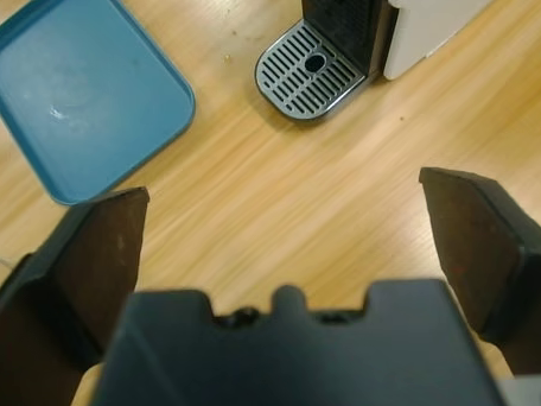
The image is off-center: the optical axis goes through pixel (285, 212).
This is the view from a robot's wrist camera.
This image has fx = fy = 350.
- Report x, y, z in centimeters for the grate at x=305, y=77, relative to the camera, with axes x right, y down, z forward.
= (1.8, -11.9, 31.1)
